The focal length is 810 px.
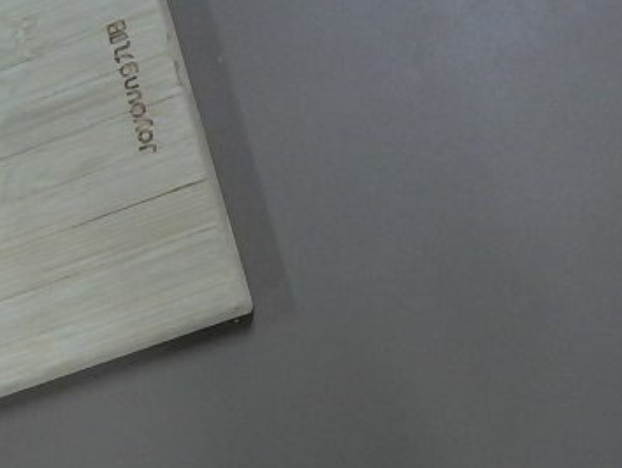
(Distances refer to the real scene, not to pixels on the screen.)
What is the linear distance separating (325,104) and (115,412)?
179 millimetres

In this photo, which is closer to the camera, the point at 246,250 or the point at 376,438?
the point at 376,438

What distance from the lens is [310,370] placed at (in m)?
0.376

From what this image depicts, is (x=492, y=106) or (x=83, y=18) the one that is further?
(x=83, y=18)

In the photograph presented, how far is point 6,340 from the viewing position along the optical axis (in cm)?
39.4

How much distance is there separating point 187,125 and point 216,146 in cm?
2.0

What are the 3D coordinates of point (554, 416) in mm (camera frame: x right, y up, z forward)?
(107, -80, 349)

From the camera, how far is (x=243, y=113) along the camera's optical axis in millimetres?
404

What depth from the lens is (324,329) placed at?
37.8cm

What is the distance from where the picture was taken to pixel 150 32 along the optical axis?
0.404 m

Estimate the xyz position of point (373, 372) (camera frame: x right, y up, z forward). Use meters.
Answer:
(0.029, -0.063, 0.369)

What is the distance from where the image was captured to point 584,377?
348 millimetres

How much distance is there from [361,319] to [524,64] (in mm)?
142

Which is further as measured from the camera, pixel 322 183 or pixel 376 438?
pixel 322 183

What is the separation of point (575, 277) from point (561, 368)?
0.041 metres

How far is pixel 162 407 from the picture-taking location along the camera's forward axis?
1.276ft

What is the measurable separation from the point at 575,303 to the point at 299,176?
142mm

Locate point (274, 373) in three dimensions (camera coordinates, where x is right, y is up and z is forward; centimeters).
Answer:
(-1.7, -6.5, 37.9)

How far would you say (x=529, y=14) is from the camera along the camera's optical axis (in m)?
0.380

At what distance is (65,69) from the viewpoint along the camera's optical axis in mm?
411

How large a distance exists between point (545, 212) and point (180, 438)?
200 millimetres
